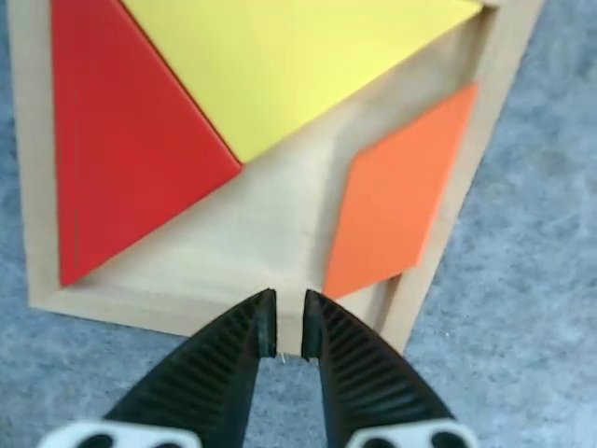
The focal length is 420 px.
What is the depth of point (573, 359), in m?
0.15
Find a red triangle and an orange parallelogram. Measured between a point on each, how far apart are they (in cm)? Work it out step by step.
Red triangle: at (122, 150), depth ≈ 10.9 cm
Orange parallelogram: at (396, 196), depth ≈ 11.6 cm
Offset across the image ≈ 7.3 cm
Depth offset = 11.6 − 10.9 = 0.7 cm
Straight-line distance = √(offset across the image² + depth offset²) = √(7.3² + 0.7²) = 7.3 cm
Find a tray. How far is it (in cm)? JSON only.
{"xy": [271, 234], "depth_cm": 12.9}
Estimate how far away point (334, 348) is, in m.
0.10
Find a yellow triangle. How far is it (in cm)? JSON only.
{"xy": [290, 56], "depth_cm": 10.0}
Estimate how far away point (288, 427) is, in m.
0.17
